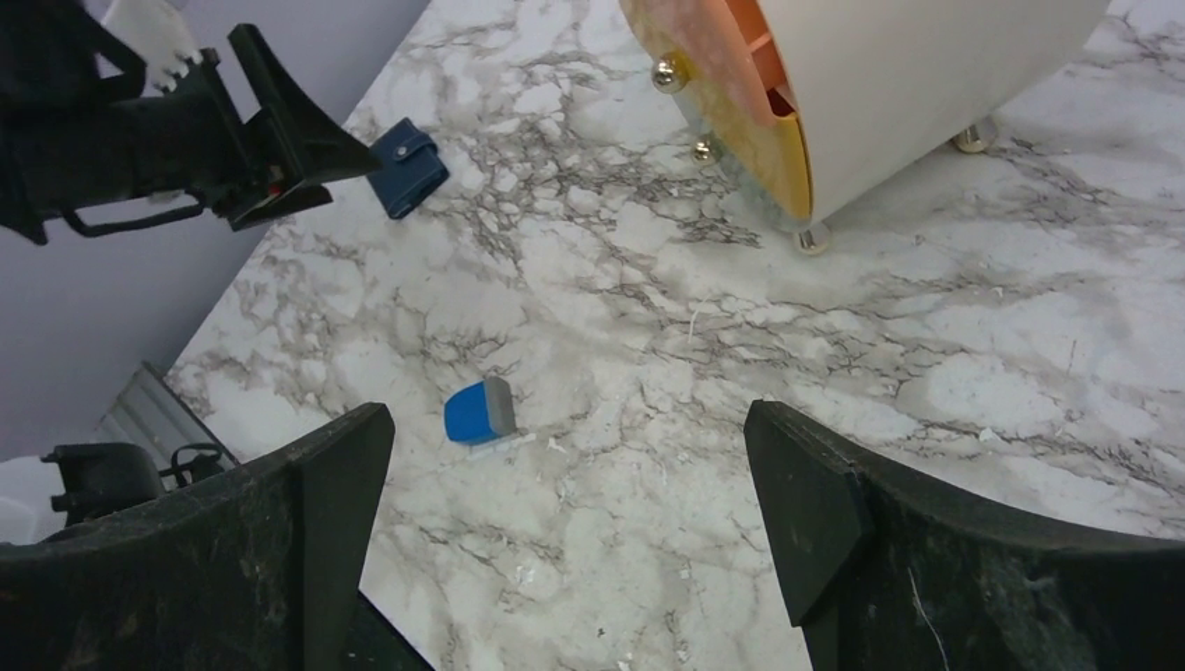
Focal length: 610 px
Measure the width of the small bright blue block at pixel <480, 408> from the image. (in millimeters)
54 mm

